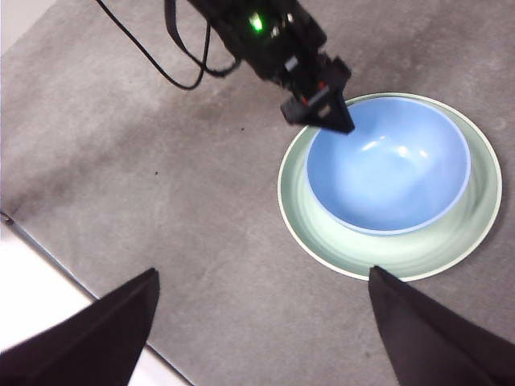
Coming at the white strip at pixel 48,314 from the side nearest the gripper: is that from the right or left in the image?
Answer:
right
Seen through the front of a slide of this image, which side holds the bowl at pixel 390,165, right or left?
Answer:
right
